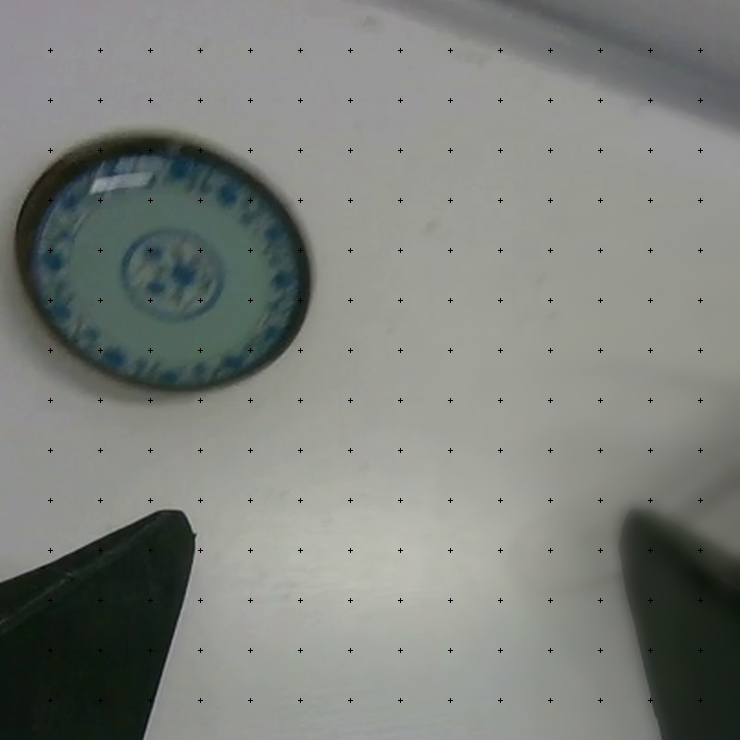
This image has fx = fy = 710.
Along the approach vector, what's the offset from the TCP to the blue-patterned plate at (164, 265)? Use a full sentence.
Only counting the approach direction, the blue-patterned plate at (164, 265) is forward of the fingertip plane by 239 millimetres.
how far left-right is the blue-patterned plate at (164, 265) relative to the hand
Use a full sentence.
The side offset from the fingertips to the blue-patterned plate at (164, 265) works out to 138 millimetres to the left.
